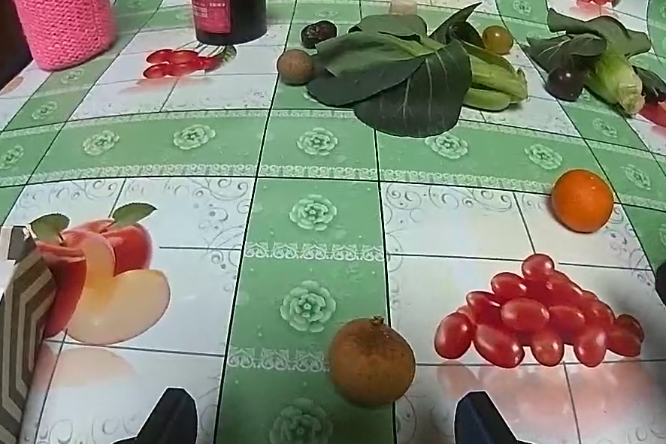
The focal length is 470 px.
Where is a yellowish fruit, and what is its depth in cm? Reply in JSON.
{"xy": [369, 360], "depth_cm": 13.6}
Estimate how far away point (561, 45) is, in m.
0.277
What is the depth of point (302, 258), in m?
0.186
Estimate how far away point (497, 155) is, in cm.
23.2
